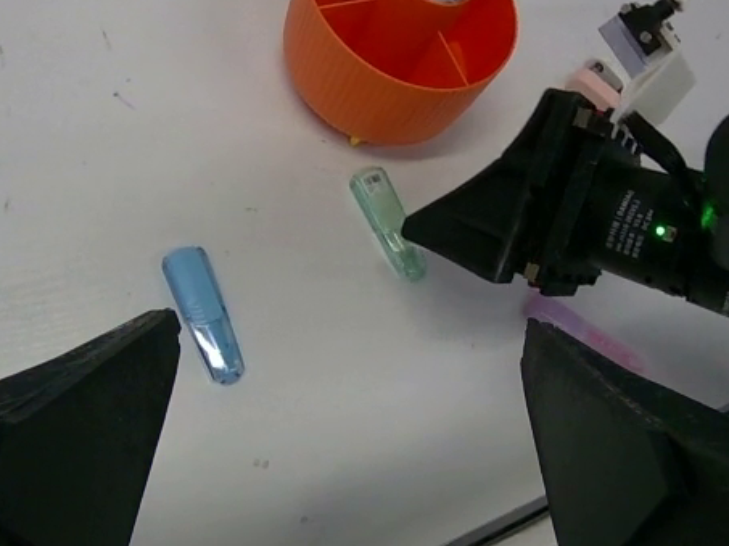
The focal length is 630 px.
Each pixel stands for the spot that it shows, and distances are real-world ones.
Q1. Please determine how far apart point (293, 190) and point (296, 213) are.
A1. Approx. 17 millimetres

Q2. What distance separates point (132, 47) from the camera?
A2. Approx. 425 millimetres

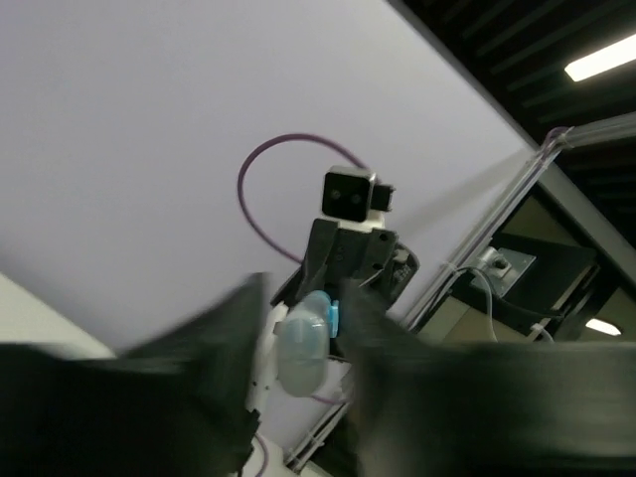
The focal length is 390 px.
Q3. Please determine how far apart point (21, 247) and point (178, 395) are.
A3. Approx. 837 millimetres

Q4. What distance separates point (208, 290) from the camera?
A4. Approx. 780 millimetres

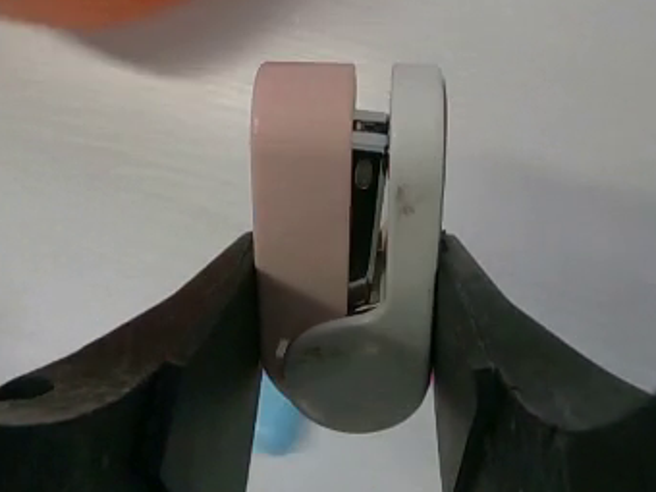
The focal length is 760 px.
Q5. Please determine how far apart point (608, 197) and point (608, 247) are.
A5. Approx. 18 millimetres

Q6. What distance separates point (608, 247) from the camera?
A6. Approx. 268 millimetres

